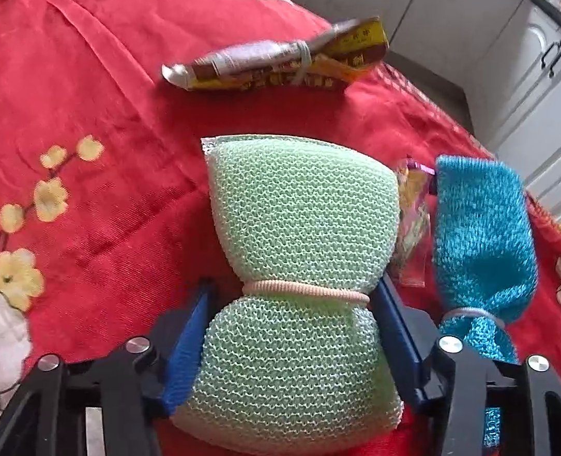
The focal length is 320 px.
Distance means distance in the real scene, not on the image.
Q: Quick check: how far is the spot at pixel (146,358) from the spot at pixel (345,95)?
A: 19.5 centimeters
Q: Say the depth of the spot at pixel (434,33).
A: 106.8 centimeters
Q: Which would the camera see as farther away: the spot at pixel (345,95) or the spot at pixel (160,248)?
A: the spot at pixel (345,95)
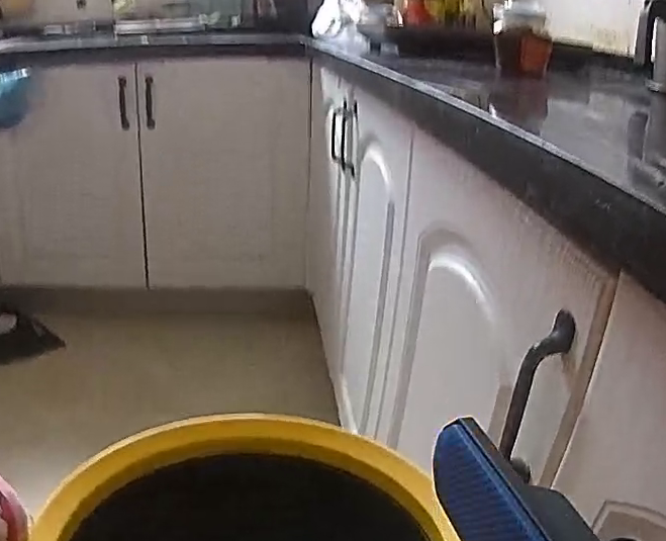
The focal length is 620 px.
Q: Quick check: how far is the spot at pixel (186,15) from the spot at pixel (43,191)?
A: 68.0 centimeters
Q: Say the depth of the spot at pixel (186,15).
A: 167.2 centimeters
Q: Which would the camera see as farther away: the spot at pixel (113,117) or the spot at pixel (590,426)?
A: the spot at pixel (113,117)
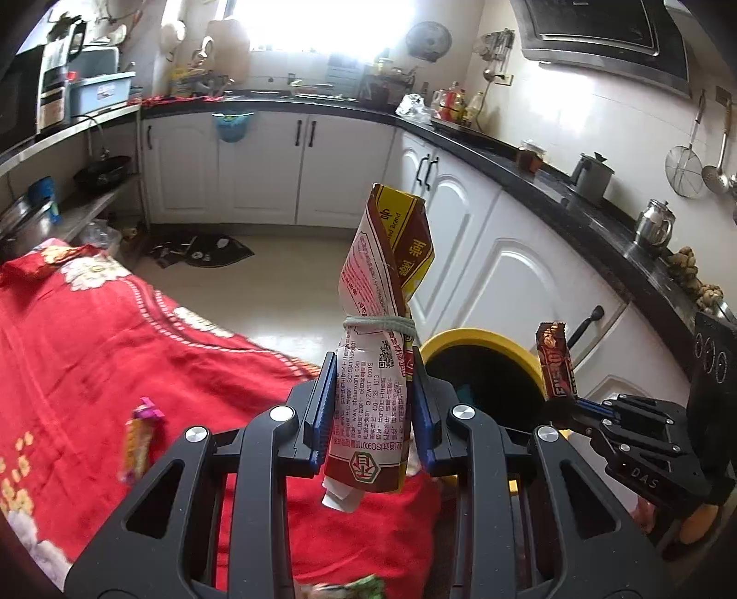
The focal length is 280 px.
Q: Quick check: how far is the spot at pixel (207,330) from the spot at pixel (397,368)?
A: 26.3 centimeters
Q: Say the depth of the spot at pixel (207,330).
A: 27.8 centimeters
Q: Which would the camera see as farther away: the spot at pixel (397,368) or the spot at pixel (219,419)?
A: the spot at pixel (219,419)
